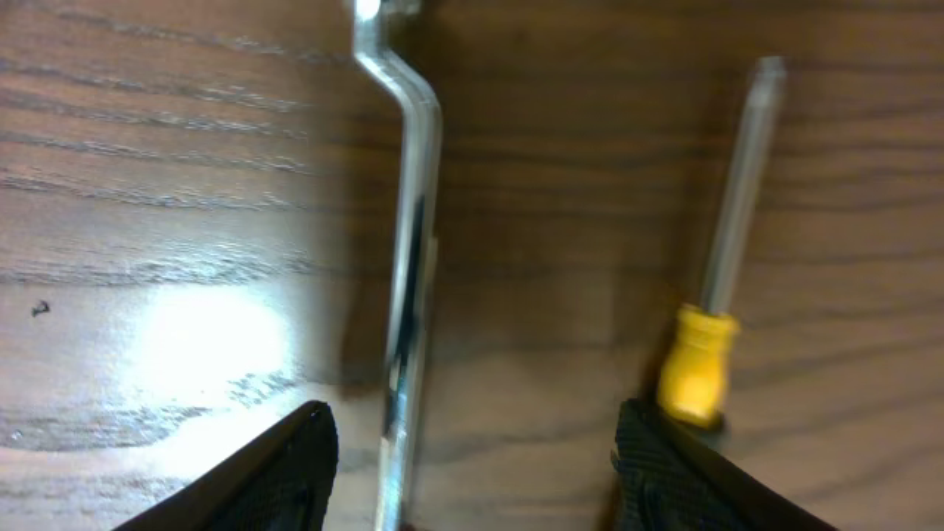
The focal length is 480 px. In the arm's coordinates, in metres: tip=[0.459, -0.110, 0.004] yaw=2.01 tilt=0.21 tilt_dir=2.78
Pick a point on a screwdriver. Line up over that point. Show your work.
Screwdriver: pixel (693, 378)
Where the gripper would land: (456, 396)
Gap right in the image ≈ 0.049 m
Gap up in the image ≈ 0.008 m
Image right, in the arm's axes = (cos(yaw), sin(yaw)) = (cos(2.01), sin(2.01)) = (-0.425, 0.905)
Image up, in the arm's axes = (-sin(yaw), cos(yaw)) = (-0.905, -0.425)
Move = gap right × image right + gap up × image up = 0.049 × (-0.425, 0.905) + 0.008 × (-0.905, -0.425) = (-0.028, 0.041) m
New position = tip + move = (0.459, -0.110) + (-0.028, 0.041) = (0.431, -0.069) m
Length of the move = √((-0.028)² + 0.041²) = 0.050 m
Lined up to begin with (within 0.02 m)? 0.050 ≥ 0.02, so no
